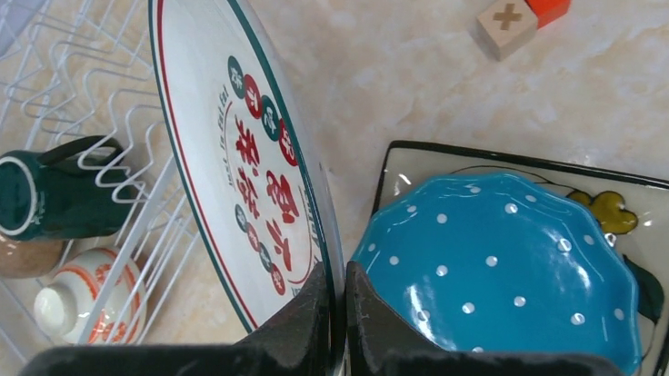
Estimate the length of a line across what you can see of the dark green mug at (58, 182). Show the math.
Actual size: about 8.7 cm
Edges: (55, 148), (65, 239)
Size in pixels = sqrt((65 - 55)^2 + (239 - 148)^2) = 92 px
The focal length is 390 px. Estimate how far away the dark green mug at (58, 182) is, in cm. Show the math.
Distance = focal length * actual size / size in pixels = 390 * 8.7 / 92 = 36.9 cm
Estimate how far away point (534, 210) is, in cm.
26.9
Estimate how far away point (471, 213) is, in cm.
28.6
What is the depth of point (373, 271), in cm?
30.9
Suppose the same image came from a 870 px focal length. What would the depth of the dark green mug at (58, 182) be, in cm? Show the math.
Distance = focal length * actual size / size in pixels = 870 * 8.7 / 92 = 82.3 cm
